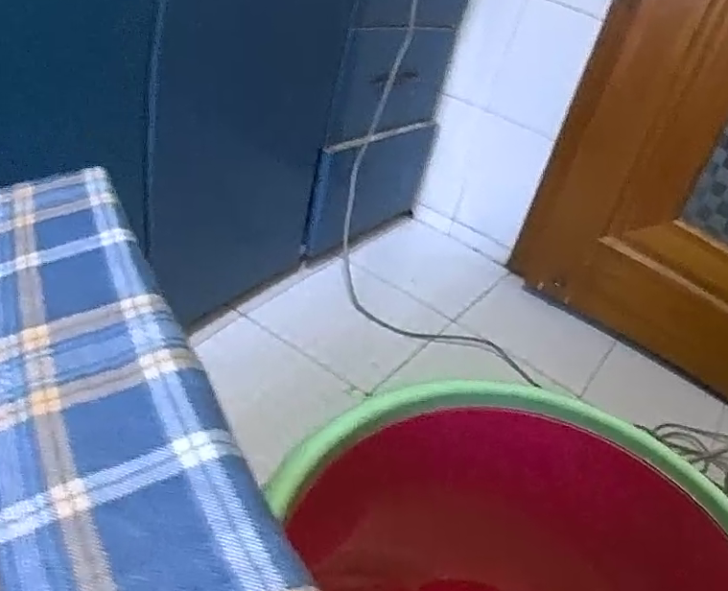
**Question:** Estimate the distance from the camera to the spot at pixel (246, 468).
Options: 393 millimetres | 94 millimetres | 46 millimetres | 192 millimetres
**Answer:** 192 millimetres

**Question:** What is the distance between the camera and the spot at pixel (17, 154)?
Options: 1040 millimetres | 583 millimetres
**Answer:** 583 millimetres

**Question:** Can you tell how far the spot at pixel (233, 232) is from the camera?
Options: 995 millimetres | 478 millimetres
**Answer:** 995 millimetres

